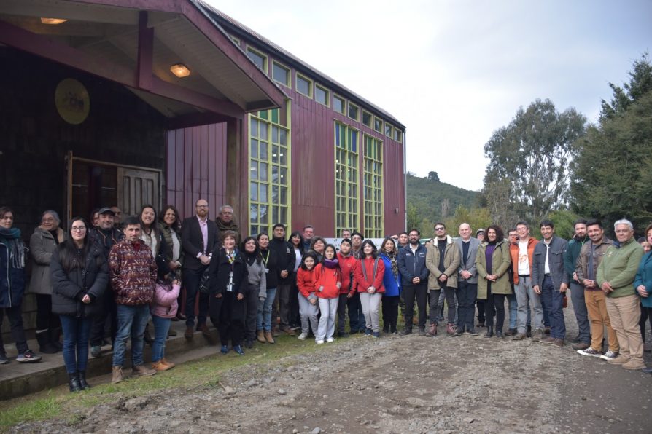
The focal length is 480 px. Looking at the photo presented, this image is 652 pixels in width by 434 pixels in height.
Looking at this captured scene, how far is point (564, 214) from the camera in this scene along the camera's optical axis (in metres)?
25.3

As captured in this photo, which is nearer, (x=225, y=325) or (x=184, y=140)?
(x=225, y=325)

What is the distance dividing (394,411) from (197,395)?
72.7 inches

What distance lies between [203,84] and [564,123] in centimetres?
3602

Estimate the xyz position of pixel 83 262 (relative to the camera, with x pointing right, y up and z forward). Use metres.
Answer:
(-2.37, -0.45, 4.68)

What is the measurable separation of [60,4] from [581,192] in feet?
73.7

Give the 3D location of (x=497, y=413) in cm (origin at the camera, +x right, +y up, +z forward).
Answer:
(143, -164, 398)

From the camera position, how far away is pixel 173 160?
817cm

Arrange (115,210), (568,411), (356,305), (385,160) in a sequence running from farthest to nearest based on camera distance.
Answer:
(385,160) → (356,305) → (115,210) → (568,411)

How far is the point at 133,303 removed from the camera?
4855mm

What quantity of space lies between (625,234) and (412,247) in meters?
2.99

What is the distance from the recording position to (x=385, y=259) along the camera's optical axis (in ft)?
26.0

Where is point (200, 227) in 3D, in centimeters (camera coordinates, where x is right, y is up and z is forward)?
(-170, -14, 649)

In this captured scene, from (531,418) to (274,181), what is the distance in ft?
25.8

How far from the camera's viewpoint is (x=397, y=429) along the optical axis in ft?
11.9

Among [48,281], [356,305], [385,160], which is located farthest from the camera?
[385,160]

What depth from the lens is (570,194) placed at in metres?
23.5

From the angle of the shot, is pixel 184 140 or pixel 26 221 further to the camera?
pixel 184 140

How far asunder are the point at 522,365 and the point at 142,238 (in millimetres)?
4659

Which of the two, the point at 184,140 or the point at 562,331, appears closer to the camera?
the point at 562,331

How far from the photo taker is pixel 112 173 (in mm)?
7281

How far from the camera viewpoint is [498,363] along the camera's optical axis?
18.5 ft

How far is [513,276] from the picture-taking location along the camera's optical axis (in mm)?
7297
